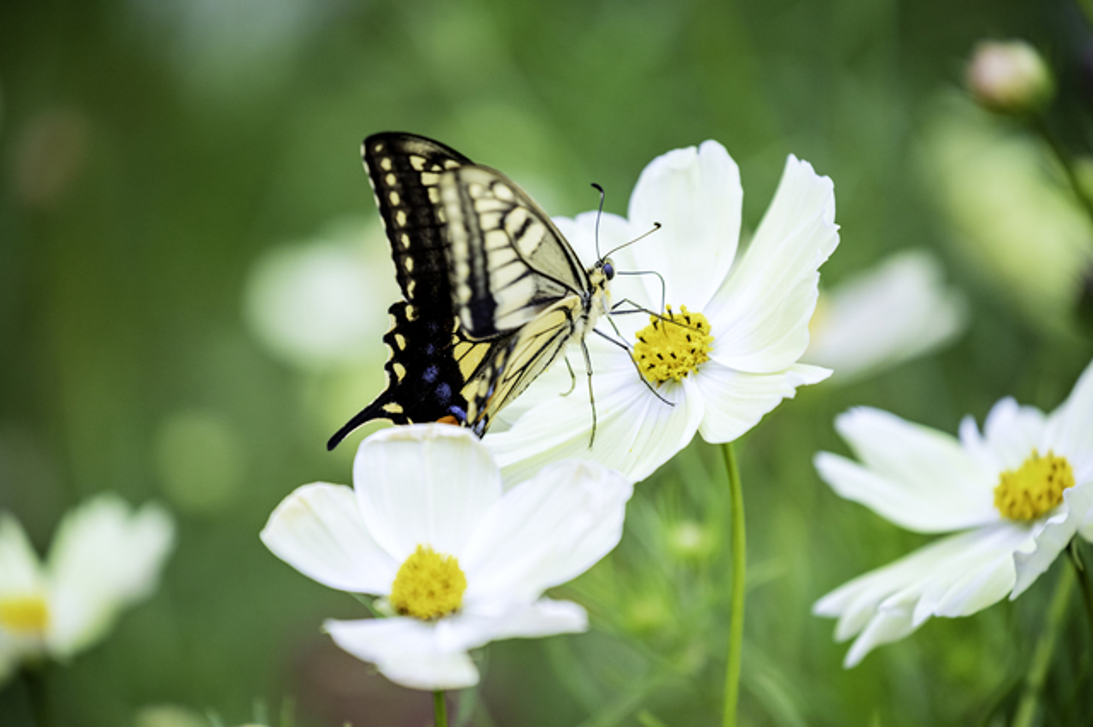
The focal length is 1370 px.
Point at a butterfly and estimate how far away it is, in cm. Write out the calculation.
Location: (470, 287)
Endpoints: (443, 144), (484, 434)
Span in the image = √((484 − 443)² + (434 − 144)²) = 293 px
Real span ≈ 5.4 cm
Distance = focal length × real span ÷ span in the image = 1370 × 5.4 ÷ 293 = 25.2 cm
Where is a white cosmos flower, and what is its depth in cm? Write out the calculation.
Location: (446, 546)
Endpoints: (279, 557), (620, 533)
Span in the image = √((620 − 279)² + (557 − 533)²) = 342 px
Real span ≈ 5.4 cm
Distance = focal length × real span ÷ span in the image = 1370 × 5.4 ÷ 342 = 21.6 cm
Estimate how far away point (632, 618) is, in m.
0.305
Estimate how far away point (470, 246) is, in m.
0.244
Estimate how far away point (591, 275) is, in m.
0.265
